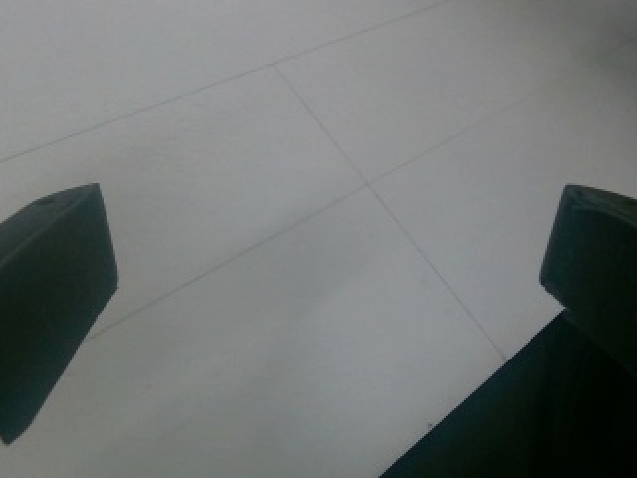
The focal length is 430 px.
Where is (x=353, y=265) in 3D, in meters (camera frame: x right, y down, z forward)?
(0.016, 0.013, 0.204)

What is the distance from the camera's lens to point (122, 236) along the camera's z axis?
7.23 inches

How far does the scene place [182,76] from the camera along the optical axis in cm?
22.8

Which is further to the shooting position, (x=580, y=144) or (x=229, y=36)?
(x=580, y=144)

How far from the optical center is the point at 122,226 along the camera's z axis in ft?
0.609

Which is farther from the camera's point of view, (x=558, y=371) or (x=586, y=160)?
(x=586, y=160)

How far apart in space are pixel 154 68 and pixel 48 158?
0.074 metres

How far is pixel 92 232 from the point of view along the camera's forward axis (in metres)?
0.078

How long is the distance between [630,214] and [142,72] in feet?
0.738

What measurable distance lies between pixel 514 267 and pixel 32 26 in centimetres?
28.2

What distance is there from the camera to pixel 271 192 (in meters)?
0.211

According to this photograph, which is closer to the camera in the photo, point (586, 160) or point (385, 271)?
point (385, 271)

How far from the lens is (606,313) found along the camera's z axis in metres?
0.077

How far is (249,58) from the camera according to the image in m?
0.245

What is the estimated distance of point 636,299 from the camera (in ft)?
0.236

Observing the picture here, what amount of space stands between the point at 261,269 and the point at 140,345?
5.9cm

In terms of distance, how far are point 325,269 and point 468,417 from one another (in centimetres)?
8.8

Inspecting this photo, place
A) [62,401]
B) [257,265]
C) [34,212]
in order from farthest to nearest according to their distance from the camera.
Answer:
[257,265] → [62,401] → [34,212]

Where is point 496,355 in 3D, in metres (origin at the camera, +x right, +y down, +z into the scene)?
(0.082, 0.054, 0.202)

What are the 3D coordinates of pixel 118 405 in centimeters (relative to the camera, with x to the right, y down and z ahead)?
(-7.4, 6.2, 15.6)

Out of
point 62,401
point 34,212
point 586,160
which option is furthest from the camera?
point 586,160

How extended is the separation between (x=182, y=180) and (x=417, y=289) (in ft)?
0.404

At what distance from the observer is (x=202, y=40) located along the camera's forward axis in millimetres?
242
